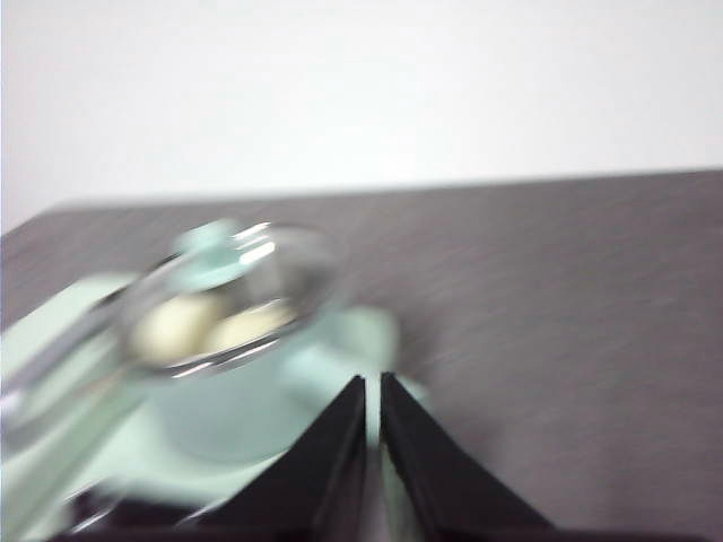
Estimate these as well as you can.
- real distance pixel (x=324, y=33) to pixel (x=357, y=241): 0.303m.
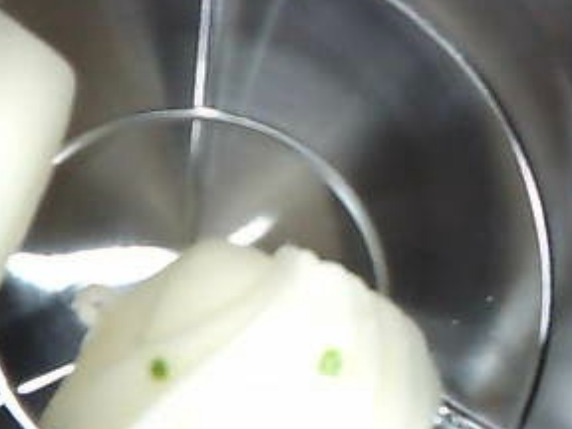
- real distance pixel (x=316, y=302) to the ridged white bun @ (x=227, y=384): 0.014m.
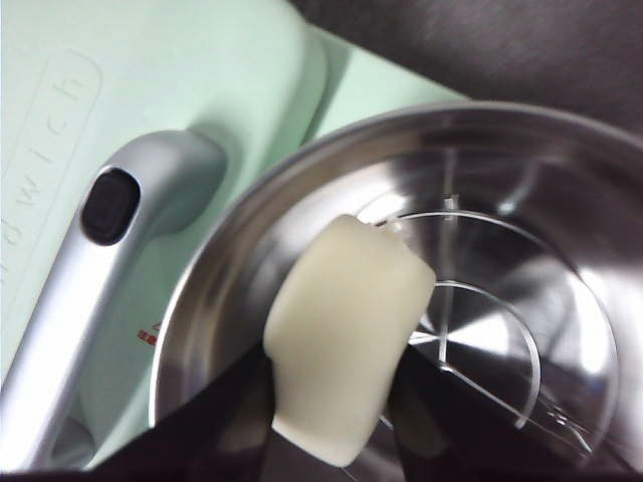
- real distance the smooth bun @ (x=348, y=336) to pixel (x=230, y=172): 0.088m.
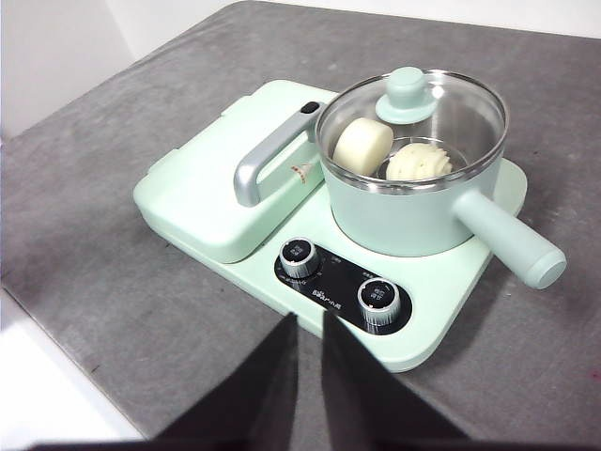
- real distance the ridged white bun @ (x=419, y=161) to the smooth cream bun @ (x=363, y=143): 0.054m.
